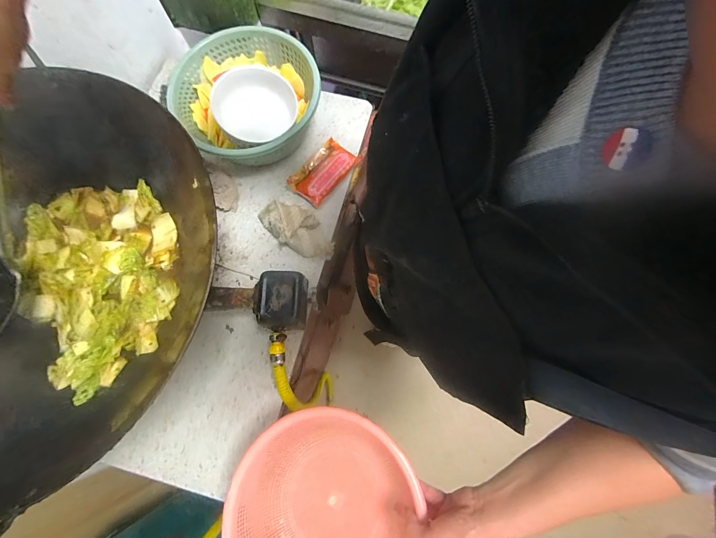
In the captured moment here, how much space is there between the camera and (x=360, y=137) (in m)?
0.686

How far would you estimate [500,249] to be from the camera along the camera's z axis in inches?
7.16

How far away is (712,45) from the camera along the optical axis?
10.1cm

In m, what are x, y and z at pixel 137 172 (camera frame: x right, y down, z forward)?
(-0.316, -0.138, 0.465)

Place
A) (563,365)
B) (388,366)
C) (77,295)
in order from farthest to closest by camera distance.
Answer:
(388,366), (77,295), (563,365)

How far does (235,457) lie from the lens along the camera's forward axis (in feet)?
1.728

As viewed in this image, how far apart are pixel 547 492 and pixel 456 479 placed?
874 millimetres

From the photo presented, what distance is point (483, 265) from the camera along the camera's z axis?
0.200 meters

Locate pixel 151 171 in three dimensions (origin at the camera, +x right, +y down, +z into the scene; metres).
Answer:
(-0.286, -0.135, 0.451)

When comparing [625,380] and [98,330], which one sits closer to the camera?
[625,380]

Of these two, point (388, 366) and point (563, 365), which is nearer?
point (563, 365)

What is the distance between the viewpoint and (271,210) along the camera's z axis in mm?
618

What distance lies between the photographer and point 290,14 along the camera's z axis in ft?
2.361

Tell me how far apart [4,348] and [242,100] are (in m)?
0.527

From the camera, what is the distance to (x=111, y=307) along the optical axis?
0.448 metres

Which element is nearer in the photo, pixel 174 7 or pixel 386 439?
pixel 386 439

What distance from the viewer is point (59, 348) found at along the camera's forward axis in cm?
45.5

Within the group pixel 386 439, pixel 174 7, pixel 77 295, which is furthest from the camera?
pixel 174 7

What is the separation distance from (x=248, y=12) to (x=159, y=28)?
0.207m

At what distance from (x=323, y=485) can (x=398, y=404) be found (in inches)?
30.67

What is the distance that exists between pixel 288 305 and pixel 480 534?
1.215 ft

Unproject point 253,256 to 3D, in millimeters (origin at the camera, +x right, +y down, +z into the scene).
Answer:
(-202, -24, 625)

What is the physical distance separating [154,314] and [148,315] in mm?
11
